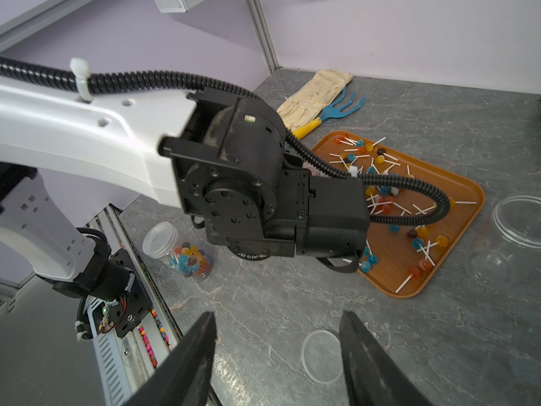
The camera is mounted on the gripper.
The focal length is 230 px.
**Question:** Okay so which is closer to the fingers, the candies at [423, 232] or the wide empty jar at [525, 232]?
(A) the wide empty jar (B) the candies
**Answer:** (A)

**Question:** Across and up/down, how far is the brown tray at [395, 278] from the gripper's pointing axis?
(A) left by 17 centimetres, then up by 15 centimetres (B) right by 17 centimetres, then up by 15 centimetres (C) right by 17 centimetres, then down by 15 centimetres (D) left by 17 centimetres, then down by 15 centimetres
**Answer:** (C)

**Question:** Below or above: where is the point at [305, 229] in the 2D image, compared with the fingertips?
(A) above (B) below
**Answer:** (A)

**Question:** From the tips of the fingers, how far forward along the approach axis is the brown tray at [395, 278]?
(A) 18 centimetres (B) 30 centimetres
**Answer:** (A)

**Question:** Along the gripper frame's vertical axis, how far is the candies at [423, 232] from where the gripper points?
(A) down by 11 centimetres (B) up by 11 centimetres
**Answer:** (A)

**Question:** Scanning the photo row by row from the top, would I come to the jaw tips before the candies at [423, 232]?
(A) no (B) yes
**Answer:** (A)

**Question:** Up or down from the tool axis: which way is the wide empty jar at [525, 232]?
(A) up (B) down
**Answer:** (B)

